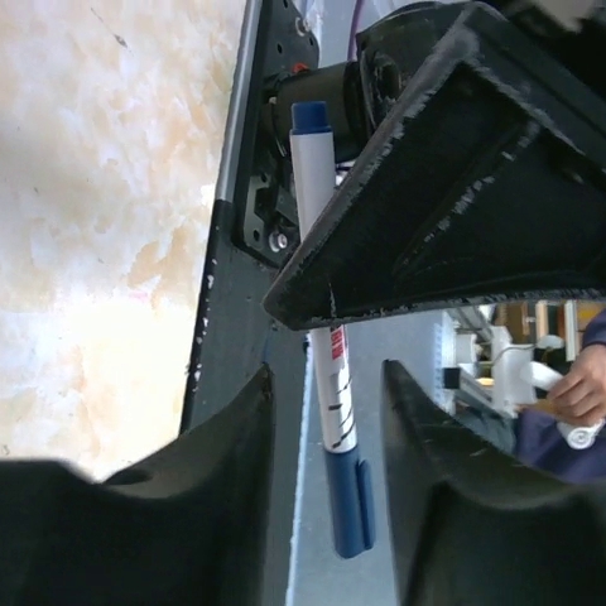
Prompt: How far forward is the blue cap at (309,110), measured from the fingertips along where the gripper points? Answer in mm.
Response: 45

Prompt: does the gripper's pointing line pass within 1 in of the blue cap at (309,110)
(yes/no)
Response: no

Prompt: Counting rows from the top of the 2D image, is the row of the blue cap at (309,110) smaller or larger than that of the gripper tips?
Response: smaller

